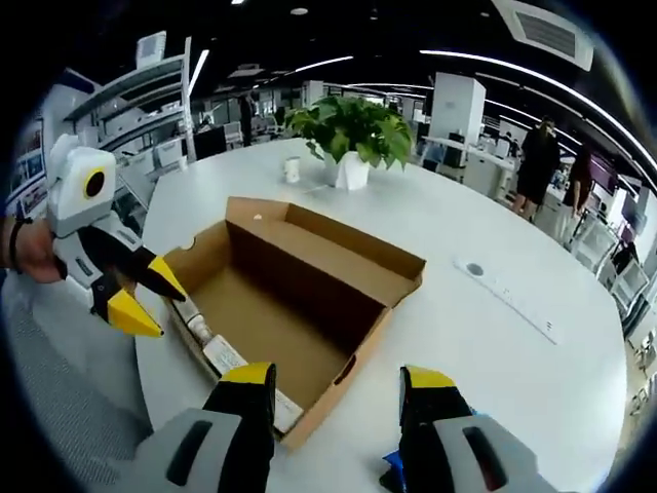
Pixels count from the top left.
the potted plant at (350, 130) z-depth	49 cm
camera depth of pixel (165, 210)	57 cm
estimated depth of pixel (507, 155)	343 cm
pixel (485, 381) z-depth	21 cm
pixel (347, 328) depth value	25 cm
